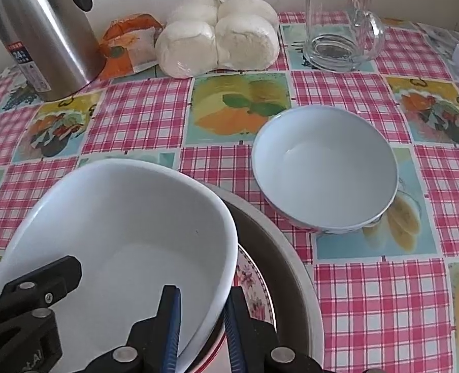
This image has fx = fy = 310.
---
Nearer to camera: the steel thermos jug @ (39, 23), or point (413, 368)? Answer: point (413, 368)
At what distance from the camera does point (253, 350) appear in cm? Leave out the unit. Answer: 8.0
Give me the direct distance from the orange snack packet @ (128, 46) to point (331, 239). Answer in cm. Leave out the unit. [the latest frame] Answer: 34.7
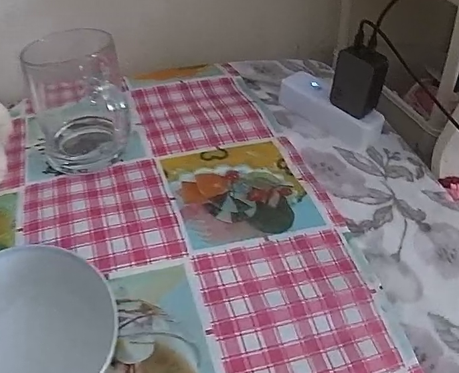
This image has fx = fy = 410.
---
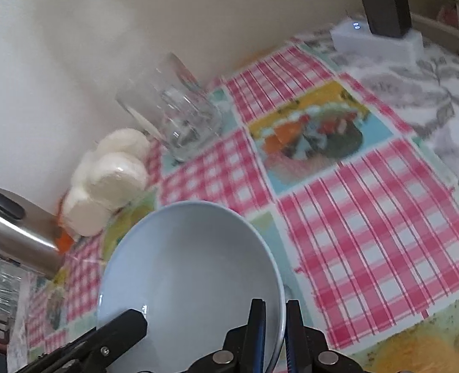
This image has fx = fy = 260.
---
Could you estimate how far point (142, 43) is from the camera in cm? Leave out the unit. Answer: 39.1
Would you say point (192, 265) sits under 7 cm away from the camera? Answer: No.
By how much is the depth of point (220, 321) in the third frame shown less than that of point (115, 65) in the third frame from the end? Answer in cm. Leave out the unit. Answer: 25.0
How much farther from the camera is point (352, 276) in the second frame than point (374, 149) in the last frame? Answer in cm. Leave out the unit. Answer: 11.3
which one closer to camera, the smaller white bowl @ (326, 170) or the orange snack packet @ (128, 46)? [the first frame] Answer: smaller white bowl
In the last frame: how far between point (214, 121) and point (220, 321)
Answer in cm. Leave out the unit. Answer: 23.0
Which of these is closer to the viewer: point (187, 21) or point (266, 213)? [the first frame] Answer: point (266, 213)
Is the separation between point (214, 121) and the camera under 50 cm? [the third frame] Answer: Yes.
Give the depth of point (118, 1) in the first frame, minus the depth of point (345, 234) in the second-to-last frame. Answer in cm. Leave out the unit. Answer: 14.8
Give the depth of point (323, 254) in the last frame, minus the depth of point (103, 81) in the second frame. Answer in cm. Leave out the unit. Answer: -14.3
